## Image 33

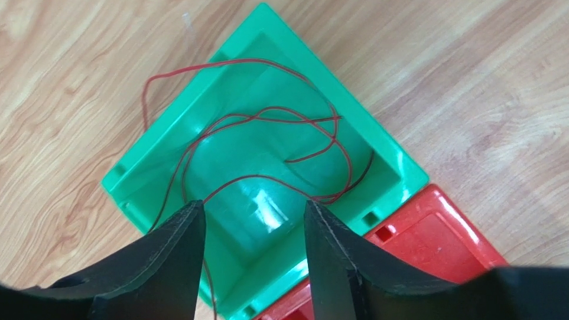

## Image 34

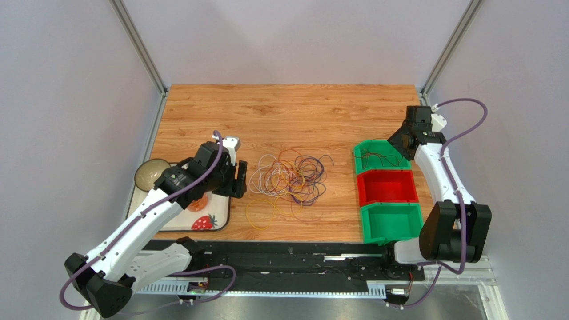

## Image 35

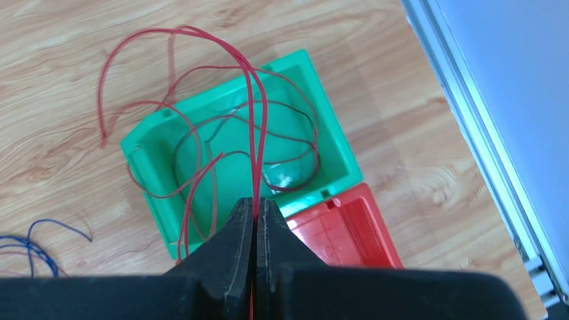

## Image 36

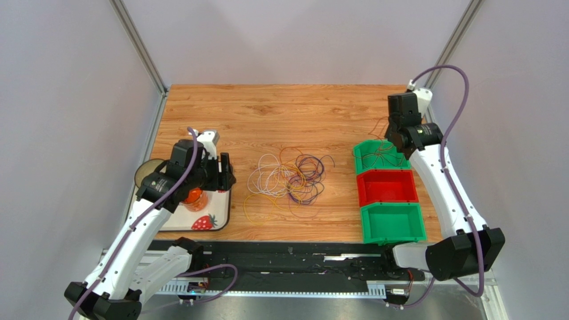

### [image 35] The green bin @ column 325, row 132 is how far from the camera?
The distance from the camera to the green bin @ column 325, row 132 is 32.6 cm.

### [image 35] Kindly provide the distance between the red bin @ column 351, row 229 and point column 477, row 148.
Measured point to point, the red bin @ column 351, row 229 and point column 477, row 148 are 18.4 cm apart.

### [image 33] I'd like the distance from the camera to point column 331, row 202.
The camera is separated from point column 331, row 202 by 27.5 cm.

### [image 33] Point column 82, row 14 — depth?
From the lens, point column 82, row 14 is about 28.5 cm away.

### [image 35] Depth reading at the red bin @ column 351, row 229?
Along the camera's viewing axis, the red bin @ column 351, row 229 is 39.2 cm out.

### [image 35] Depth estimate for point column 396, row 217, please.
The distance between the camera and point column 396, row 217 comes out to 40.2 cm.

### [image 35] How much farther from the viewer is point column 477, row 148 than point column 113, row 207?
Along the optical axis, point column 477, row 148 is offset behind point column 113, row 207 by 8.8 cm.

